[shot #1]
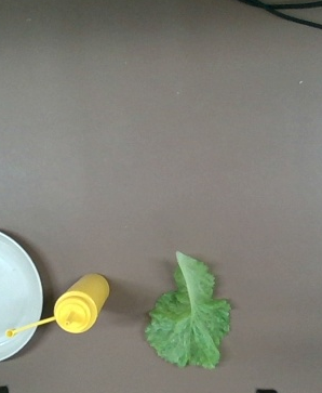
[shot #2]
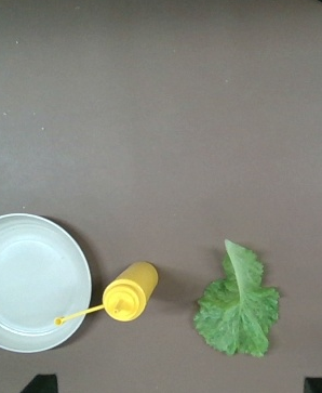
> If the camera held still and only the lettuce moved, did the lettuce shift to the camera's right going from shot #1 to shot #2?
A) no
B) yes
B
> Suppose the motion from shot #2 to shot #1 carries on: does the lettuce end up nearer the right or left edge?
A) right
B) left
B
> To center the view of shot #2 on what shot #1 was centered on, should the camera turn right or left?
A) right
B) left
A
